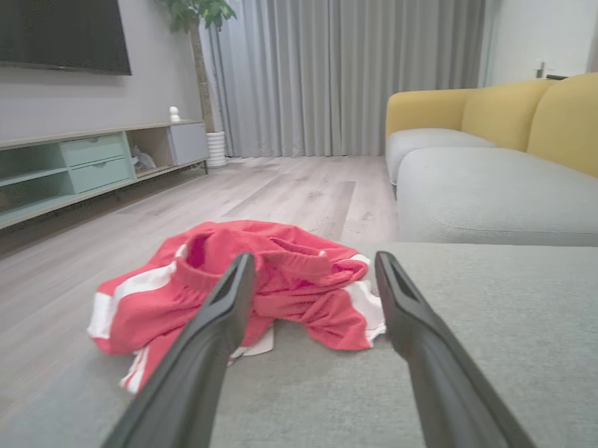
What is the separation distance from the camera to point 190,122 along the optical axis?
2.68m

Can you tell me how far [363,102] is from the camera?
11.306 ft

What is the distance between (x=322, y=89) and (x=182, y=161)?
183.8 centimetres

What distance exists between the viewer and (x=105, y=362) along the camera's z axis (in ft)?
0.90

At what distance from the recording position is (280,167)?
316.1cm

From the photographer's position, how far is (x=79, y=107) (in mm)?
2104

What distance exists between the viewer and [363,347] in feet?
0.80

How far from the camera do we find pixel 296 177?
266.1 cm

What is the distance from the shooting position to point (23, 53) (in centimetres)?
166.0

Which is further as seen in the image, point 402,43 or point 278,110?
point 278,110

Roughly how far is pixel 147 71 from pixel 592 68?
3.06 meters

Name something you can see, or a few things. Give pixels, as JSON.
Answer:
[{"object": "gathered waistband", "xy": [289, 248]}]

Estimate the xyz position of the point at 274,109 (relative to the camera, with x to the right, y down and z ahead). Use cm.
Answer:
(-28.7, -136.5, 369.6)

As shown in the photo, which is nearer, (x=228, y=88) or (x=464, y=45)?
(x=464, y=45)

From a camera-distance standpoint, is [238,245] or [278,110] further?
[278,110]

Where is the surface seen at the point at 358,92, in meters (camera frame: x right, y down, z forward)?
(0.668, -1.472, 3.429)

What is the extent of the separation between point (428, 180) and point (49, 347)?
1.18 metres

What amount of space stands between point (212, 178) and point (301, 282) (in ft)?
8.81
